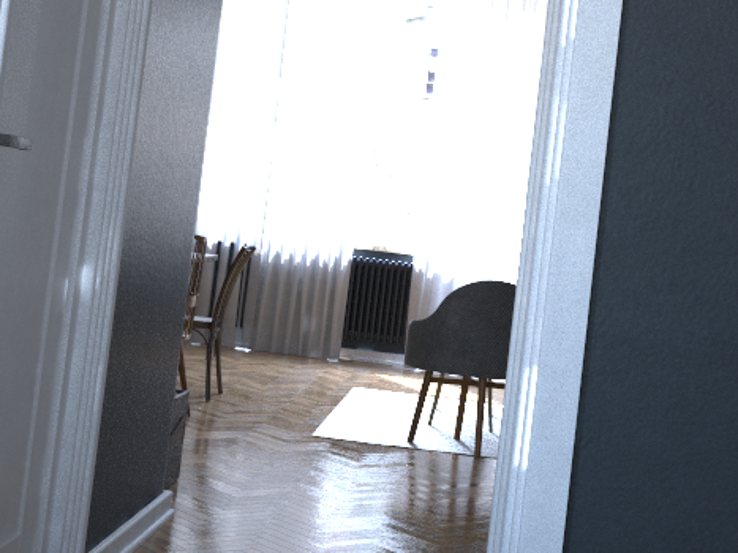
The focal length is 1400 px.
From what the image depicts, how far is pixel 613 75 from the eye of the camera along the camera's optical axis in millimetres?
2363

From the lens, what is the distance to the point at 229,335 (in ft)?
33.0

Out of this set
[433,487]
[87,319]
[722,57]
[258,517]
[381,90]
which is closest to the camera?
[722,57]

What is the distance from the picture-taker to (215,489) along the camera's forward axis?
16.9 ft

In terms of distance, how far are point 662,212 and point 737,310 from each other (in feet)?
0.69

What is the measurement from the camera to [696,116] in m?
2.38

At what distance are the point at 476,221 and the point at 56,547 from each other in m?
6.65

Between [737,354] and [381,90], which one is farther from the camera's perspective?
[381,90]

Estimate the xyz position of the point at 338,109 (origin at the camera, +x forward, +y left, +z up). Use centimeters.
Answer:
(990, 21, 118)

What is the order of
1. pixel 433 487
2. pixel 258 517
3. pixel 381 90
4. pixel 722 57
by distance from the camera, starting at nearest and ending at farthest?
pixel 722 57
pixel 258 517
pixel 433 487
pixel 381 90

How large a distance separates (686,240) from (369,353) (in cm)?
779

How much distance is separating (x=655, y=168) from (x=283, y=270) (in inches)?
302

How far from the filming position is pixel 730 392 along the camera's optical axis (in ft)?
7.85

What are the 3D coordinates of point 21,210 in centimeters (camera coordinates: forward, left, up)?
(300, 73, 14)

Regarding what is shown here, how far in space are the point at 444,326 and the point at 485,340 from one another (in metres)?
0.20

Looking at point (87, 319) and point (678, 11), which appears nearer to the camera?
point (678, 11)

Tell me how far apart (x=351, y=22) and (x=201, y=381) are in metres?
3.14

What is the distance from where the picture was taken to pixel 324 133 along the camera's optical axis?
32.6ft

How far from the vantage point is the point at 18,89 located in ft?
9.42

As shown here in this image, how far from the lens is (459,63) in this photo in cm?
986

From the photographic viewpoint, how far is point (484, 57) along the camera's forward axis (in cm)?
981

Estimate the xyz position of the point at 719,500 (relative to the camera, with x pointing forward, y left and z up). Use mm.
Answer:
(2399, -600, -381)
